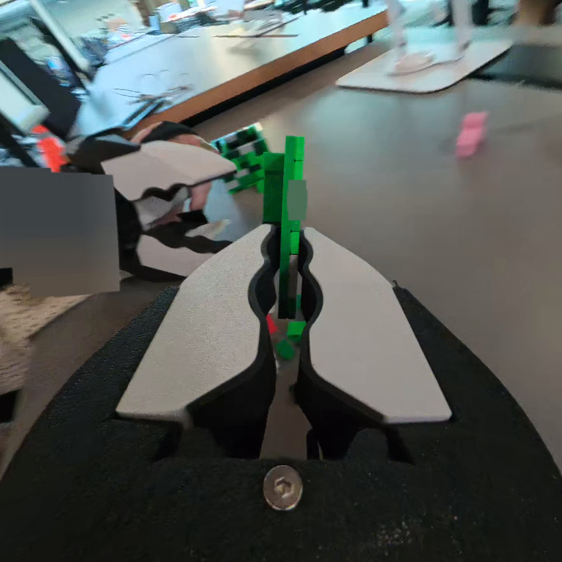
nearer the camera? the spot at 359,379 or the spot at 20,113
Tell me briefly. Answer: It looks like the spot at 359,379 is nearer.
nearer the camera? the spot at 364,248 or the spot at 296,33
Tell me briefly. Answer: It looks like the spot at 364,248 is nearer.
nearer the camera? the spot at 357,162 or the spot at 200,303
Tell me briefly. Answer: It looks like the spot at 200,303 is nearer.
Give the depth of the spot at 551,238 relative to the camera. A rough figure will do. Tell me briefly. Answer: Roughly 0.22 metres.
For the log: distance between the spot at 20,113 and the spot at 200,303? A rough figure will do. Tell me briefly. Answer: That's roughly 0.67 metres.
